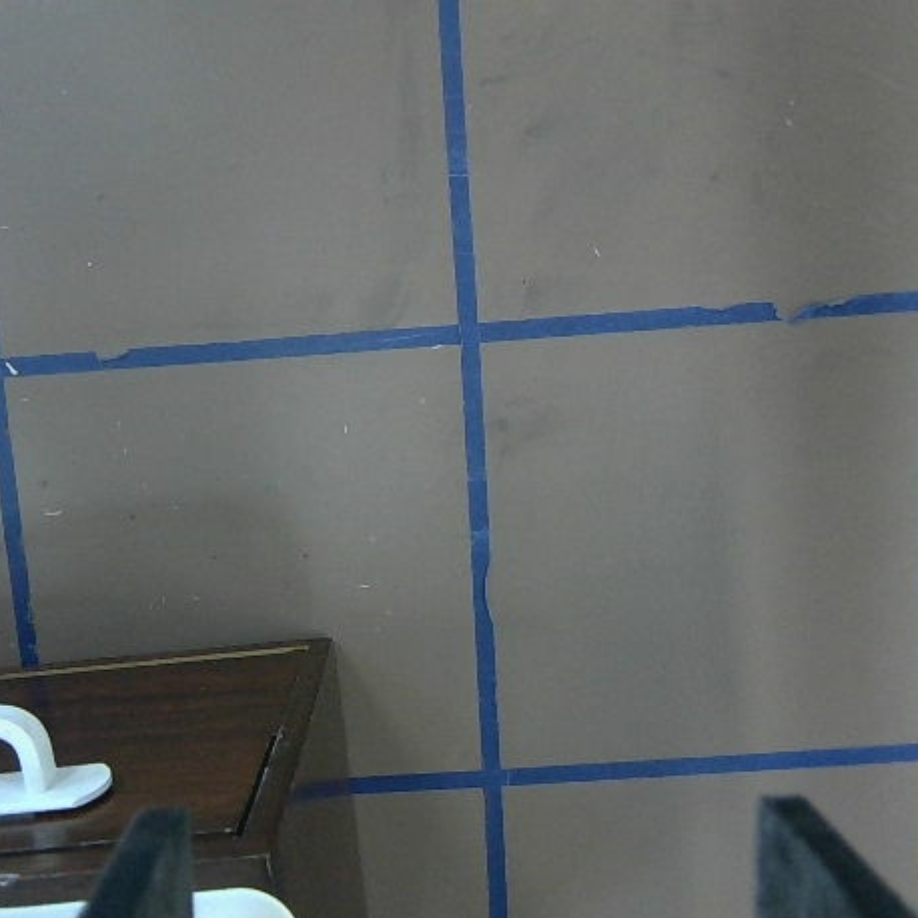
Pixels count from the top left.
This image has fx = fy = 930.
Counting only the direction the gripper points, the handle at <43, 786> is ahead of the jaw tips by 0.165 meters.
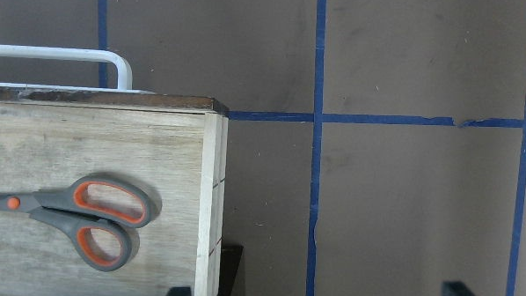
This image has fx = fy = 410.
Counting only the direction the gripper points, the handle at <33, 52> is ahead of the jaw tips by 0.169 meters.
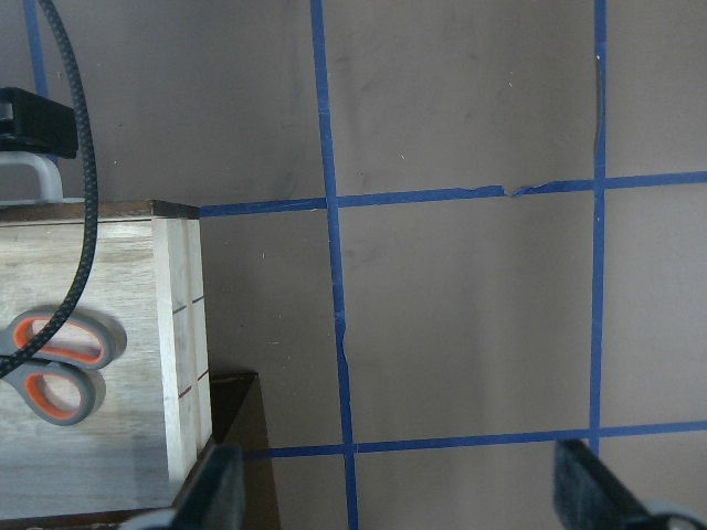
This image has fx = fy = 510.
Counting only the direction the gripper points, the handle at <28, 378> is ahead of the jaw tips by 0.183 meters.
